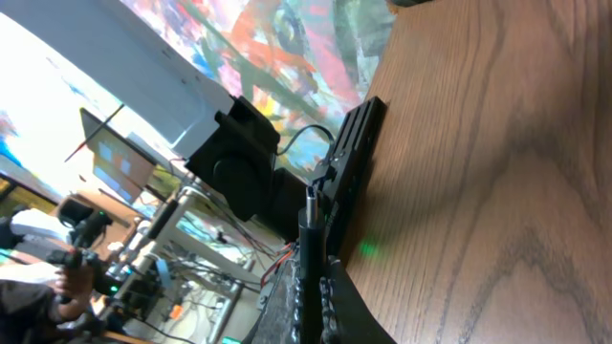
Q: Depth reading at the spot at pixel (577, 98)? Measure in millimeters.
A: approximately 210 mm
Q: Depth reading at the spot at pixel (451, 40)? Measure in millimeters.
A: approximately 401 mm
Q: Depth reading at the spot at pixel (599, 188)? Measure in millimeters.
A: approximately 167 mm
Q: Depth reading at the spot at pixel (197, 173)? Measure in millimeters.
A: approximately 251 mm
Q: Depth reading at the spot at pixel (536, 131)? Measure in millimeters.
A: approximately 219 mm
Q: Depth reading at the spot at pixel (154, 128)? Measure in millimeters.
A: approximately 235 mm
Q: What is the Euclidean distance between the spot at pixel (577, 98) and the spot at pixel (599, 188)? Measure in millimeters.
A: approximately 77 mm
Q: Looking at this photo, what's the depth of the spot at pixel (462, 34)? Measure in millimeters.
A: approximately 389 mm
